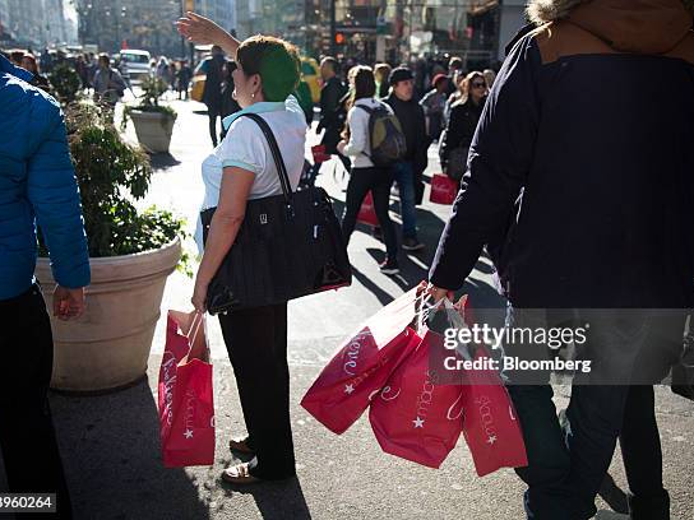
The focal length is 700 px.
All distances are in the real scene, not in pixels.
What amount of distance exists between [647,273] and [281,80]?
1488 mm

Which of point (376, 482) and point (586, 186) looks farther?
point (376, 482)

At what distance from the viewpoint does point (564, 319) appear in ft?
7.06

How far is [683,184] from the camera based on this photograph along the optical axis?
2037 millimetres

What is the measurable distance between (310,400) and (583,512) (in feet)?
3.24

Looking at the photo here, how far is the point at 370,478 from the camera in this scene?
3130 millimetres

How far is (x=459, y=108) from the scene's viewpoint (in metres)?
6.81

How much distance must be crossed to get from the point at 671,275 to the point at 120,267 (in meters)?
2.53

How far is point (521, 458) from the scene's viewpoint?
2.20 metres

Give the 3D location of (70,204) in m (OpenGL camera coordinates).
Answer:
(-0.89, 0.18, -2.28)

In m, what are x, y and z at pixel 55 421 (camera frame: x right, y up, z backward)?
(-1.46, -0.81, -3.53)

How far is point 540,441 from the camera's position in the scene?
226cm

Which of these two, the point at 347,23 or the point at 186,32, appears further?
the point at 347,23

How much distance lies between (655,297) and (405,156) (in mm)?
4234

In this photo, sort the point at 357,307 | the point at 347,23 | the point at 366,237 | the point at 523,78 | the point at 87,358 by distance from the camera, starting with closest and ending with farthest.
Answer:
the point at 523,78 < the point at 87,358 < the point at 357,307 < the point at 366,237 < the point at 347,23

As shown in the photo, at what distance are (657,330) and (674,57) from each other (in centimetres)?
82

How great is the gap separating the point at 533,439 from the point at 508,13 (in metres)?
27.7

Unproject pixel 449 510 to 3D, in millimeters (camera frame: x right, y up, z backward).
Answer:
(427, -1042, -2907)

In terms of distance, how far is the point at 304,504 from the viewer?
2923 mm

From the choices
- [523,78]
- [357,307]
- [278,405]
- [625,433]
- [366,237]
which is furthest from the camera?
[366,237]

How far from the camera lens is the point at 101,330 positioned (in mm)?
3625

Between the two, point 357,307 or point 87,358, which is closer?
point 87,358

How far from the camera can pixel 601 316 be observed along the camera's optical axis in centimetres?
210
